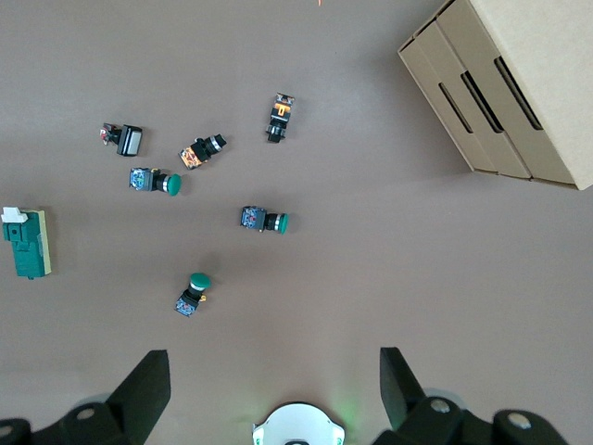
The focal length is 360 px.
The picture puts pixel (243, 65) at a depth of 58.7 centimeters.
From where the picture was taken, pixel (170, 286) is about 67.7 centimeters away.
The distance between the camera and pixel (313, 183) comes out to 63.0 centimeters.
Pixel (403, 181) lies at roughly 62.6 centimeters from the camera.
